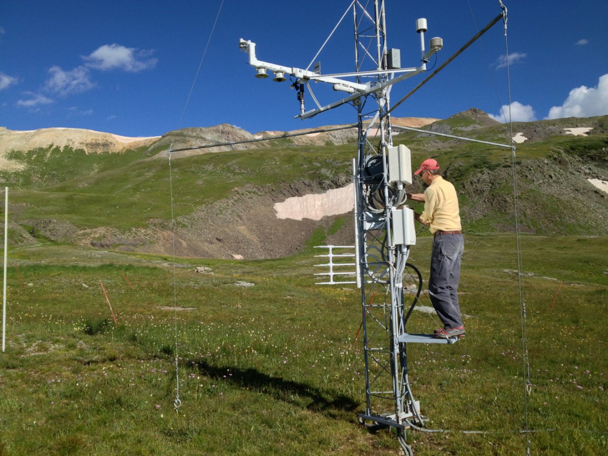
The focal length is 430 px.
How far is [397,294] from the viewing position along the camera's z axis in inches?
361

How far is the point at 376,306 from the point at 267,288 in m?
22.7

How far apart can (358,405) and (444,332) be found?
11.0 ft

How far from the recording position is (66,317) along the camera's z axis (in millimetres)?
18859

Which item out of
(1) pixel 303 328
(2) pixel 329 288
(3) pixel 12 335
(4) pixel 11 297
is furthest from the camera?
(2) pixel 329 288

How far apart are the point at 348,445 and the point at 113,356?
8.35 metres

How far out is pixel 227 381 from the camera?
11.5 meters

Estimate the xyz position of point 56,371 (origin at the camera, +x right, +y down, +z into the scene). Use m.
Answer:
(-6.74, 3.93, 11.79)

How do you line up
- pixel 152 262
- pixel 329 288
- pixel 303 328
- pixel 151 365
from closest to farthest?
pixel 151 365 → pixel 303 328 → pixel 329 288 → pixel 152 262

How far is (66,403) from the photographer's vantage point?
9727 millimetres

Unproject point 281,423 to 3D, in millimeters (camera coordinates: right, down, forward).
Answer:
(-468, 4109, 9070)

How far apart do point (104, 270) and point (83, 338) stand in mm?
23088

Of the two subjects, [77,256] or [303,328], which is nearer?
[303,328]

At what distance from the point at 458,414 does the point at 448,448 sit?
1745 millimetres

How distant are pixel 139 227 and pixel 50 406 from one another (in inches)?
2658

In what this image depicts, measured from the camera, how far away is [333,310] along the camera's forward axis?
24.2m

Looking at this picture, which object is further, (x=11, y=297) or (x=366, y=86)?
(x=11, y=297)

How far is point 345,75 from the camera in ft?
28.2

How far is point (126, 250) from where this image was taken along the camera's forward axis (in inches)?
2630

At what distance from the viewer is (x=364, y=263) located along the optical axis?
9.84 meters

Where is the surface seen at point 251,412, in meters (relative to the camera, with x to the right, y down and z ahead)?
(-1.16, 4.11, 9.61)

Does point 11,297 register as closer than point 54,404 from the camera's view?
No

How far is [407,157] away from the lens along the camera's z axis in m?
8.91
